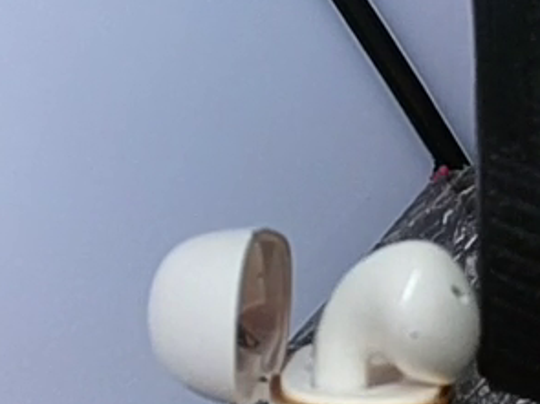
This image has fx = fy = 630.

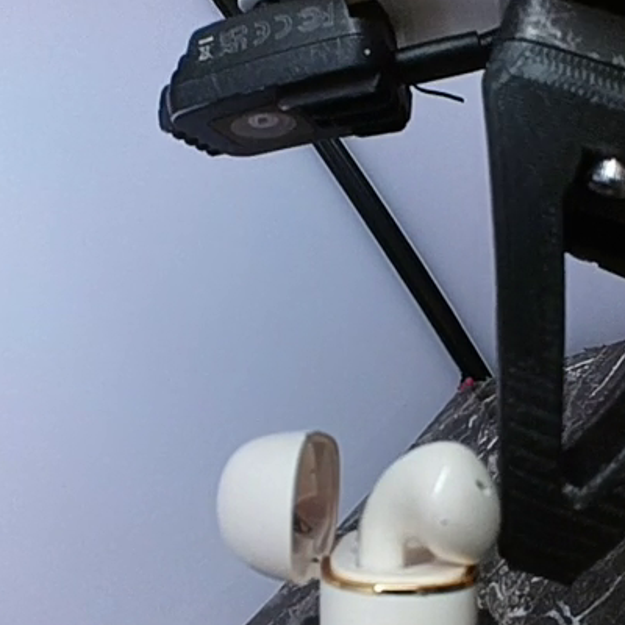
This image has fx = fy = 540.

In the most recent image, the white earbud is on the right.
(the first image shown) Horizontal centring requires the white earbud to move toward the left.
